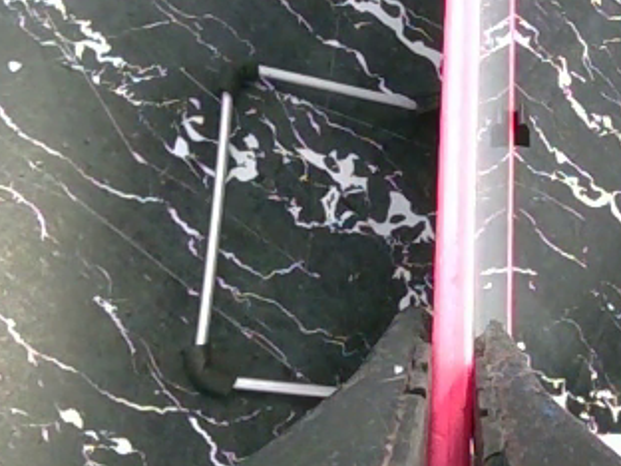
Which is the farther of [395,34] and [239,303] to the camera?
[395,34]

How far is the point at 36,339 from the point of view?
352 mm

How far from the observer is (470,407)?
0.119 metres

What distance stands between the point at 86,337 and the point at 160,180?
7.5cm

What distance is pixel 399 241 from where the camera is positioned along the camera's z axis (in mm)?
433

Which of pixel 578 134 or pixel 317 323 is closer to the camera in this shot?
pixel 317 323

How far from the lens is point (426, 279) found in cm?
43.5

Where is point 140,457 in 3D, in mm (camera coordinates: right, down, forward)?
(-65, 88, 354)

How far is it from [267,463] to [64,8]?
35.0 cm

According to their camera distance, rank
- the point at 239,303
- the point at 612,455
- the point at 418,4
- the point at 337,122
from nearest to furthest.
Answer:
the point at 612,455
the point at 239,303
the point at 337,122
the point at 418,4

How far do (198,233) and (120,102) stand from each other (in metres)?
0.066

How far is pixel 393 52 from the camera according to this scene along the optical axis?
466mm

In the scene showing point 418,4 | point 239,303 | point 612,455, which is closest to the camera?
point 612,455

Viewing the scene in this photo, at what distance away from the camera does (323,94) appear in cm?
43.9

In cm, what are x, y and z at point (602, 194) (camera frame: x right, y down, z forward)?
(17.8, -2.4, 50.3)

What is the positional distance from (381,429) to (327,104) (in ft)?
1.177

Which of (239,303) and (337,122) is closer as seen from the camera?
(239,303)

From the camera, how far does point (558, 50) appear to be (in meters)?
0.523

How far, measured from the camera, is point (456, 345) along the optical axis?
122 millimetres

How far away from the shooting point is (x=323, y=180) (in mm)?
424

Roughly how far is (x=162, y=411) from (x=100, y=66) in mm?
151

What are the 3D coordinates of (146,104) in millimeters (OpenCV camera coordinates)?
(-70, -57, 399)

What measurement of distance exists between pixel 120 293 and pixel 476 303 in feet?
0.859
